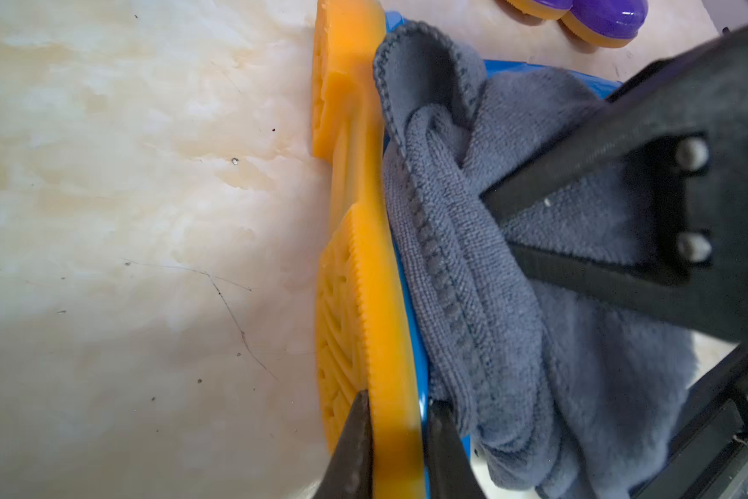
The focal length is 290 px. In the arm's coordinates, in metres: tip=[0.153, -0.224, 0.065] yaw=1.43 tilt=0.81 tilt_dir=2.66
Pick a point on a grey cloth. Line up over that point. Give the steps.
Grey cloth: pixel (563, 376)
Where the gripper would land: (392, 408)
Error right in the picture: about 0.050 m
Error up in the picture: about 0.010 m
Picture right, in the arm's axes = (cos(yaw), sin(yaw)) = (cos(1.43), sin(1.43)) = (0.140, 0.990)
Picture up, in the arm's axes = (-sin(yaw), cos(yaw)) = (-0.990, 0.140)
Move = error right * picture right + error up * picture up = 0.050 * (0.140, 0.990) + 0.010 * (-0.990, 0.140) = (-0.003, 0.051) m
New position = tip + move = (0.153, -0.224) + (-0.003, 0.051) = (0.150, -0.173) m
Distance to move = sqrt((-0.003)^2 + 0.051^2) = 0.051 m
Lined up before the move (within 0.02 m)? 0.051 >= 0.02, so no
